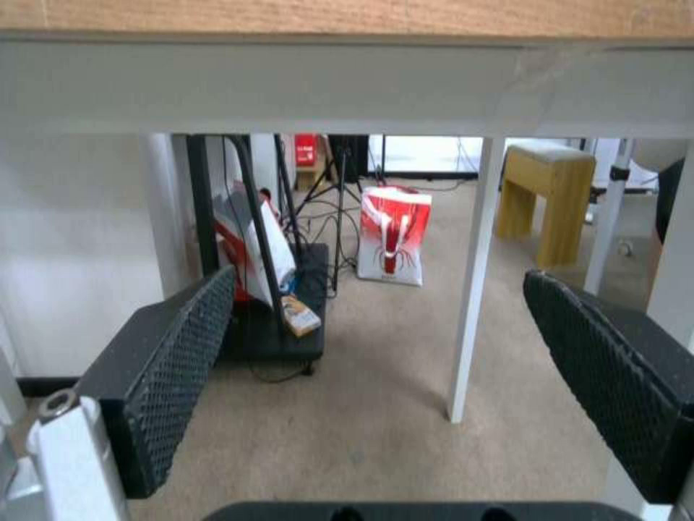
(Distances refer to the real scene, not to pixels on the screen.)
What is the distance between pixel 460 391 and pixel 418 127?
757 millimetres

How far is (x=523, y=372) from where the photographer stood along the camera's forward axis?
111.2 centimetres

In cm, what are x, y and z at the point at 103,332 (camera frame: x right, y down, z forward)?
(-67.6, 14.6, 96.4)

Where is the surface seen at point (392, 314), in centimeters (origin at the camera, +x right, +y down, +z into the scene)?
(17.6, 15.3, 137.4)

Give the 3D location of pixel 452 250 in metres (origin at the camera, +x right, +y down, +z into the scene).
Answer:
(0.555, -0.049, 1.855)

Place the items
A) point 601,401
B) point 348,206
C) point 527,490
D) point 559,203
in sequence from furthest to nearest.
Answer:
1. point 348,206
2. point 559,203
3. point 527,490
4. point 601,401

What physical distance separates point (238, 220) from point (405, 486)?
71.3cm

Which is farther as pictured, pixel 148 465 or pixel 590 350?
pixel 590 350

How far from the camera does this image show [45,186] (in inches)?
32.87

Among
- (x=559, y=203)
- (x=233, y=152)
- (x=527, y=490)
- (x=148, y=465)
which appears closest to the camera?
(x=148, y=465)

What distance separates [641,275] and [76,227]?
2247 millimetres

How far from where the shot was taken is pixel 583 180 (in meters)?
1.660

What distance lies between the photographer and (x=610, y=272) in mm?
1672

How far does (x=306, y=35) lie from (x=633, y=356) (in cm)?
14.8

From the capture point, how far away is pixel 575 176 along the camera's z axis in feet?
5.352

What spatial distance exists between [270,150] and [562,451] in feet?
4.253

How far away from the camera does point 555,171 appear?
1584mm

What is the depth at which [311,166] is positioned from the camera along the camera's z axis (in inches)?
100.22

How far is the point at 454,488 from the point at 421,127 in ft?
2.444

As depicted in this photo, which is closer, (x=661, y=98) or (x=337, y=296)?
(x=661, y=98)

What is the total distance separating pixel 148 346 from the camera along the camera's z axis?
7.4 cm

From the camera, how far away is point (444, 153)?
9.430 ft

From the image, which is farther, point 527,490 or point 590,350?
point 527,490
